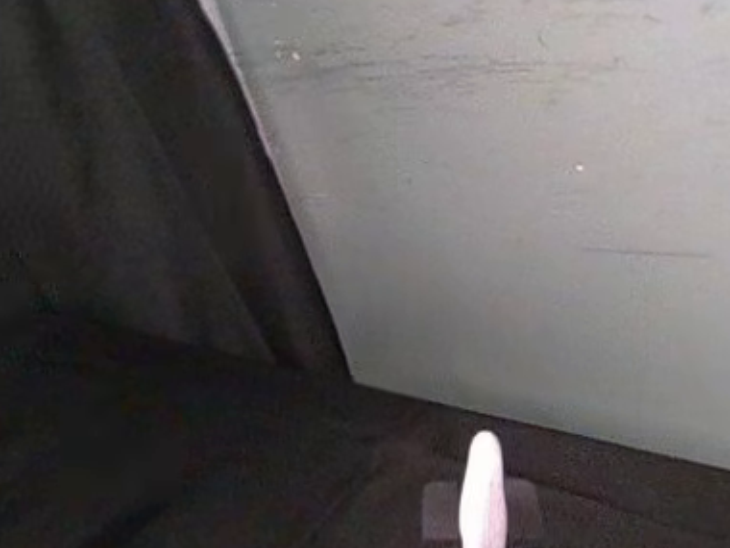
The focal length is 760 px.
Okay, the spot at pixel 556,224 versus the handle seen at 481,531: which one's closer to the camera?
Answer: the handle seen at 481,531
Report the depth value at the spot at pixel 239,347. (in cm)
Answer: 104.4 cm
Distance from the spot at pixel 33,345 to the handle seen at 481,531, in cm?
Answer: 77.5 cm
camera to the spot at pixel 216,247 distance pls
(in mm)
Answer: 995 mm
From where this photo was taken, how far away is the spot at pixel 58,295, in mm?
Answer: 939 mm
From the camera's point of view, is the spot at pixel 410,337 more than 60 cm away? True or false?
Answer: true
